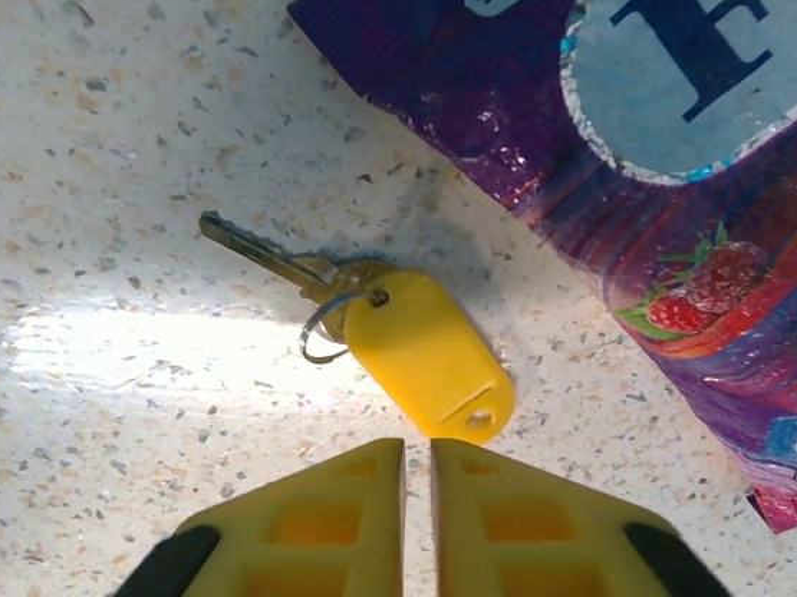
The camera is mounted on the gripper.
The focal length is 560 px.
Seen from behind a backlit sign showing this photo, does the purple snack packet at pixel <667, 124> appear to the left or right of the keys at pixel <394, 333>?
left
If we want the keys at pixel <394, 333> and the purple snack packet at pixel <667, 124> less likely to touch, which way should the keys at pixel <394, 333> be nudged sideways in the picture, left or right?
left
If you cropped rows off the top of the photo one at a time, which of the purple snack packet at pixel <667, 124> or the keys at pixel <394, 333> would disappear first?
the purple snack packet
